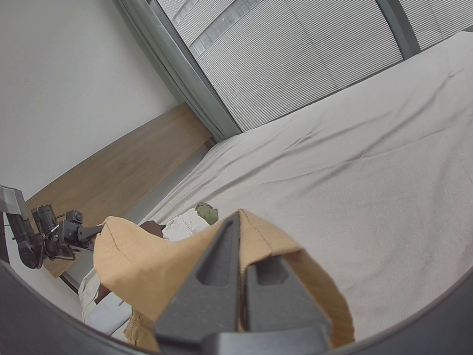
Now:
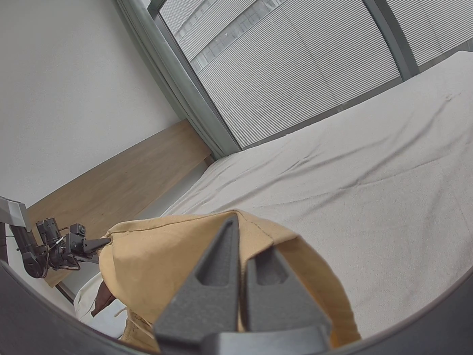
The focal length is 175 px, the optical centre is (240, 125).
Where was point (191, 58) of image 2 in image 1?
[189, 43]
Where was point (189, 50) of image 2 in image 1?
[186, 35]
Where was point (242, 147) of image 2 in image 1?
[242, 129]
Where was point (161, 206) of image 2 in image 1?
[163, 190]
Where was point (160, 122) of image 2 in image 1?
[158, 107]
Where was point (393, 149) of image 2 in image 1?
[397, 122]
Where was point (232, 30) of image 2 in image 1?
[229, 15]
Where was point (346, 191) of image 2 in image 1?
[351, 163]
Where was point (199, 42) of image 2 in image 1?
[196, 28]
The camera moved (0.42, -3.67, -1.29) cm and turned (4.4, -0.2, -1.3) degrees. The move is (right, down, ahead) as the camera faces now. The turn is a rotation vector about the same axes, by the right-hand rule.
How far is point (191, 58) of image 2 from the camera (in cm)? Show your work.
Same point in image 1: (189, 43)
Lens distortion: too large to triangulate
Depth by eye ≈ 149.5 cm
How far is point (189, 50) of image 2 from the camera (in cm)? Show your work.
Same point in image 1: (186, 35)
Lens distortion: too large to triangulate
Depth by eye ≈ 147.7 cm
